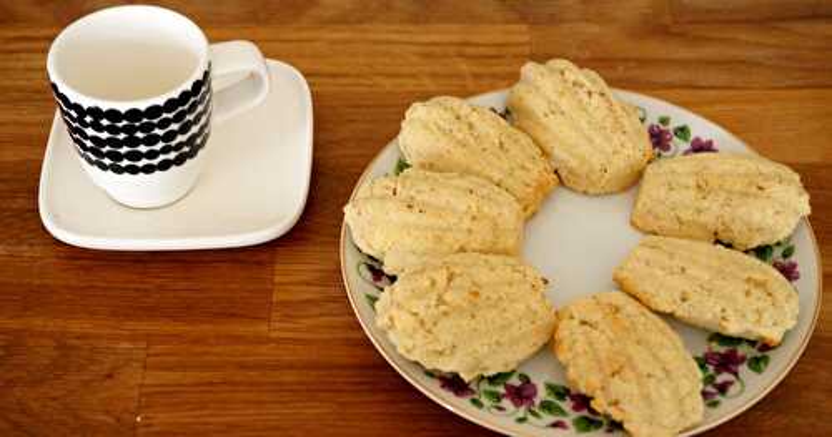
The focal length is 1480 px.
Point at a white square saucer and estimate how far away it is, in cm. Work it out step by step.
Position in the image: (222, 193)
Endpoints: (45, 226), (312, 150)
Size in pixels = √((312 - 45)² + (226 - 150)²) = 278 px
True size ≈ 12.7 cm
Depth = focal length · true size / size in pixels = 1480 · 12.7 / 278 = 67.6 cm
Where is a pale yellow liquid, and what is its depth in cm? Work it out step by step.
Position in the image: (127, 68)
Endpoints: (60, 70), (195, 67)
Size in pixels = √((195 - 60)² + (70 - 67)²) = 135 px
True size ≈ 6.1 cm
Depth = focal length · true size / size in pixels = 1480 · 6.1 / 135 = 66.9 cm
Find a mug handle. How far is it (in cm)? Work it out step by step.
Position in the image: (245, 82)
Endpoints: (232, 117), (242, 42)
Size in pixels = √((242 - 232)² + (117 - 42)²) = 76 px
True size ≈ 3.5 cm
Depth = focal length · true size / size in pixels = 1480 · 3.5 / 76 = 68.2 cm
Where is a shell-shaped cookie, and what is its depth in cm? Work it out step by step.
Position in the image: (711, 288)
Endpoints: (624, 260), (796, 314)
Size in pixels = √((796 - 624)² + (314 - 260)²) = 180 px
True size ≈ 7.4 cm
Depth = focal length · true size / size in pixels = 1480 · 7.4 / 180 = 60.8 cm
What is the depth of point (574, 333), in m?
0.59
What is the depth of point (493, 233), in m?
0.62
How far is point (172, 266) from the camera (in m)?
0.66
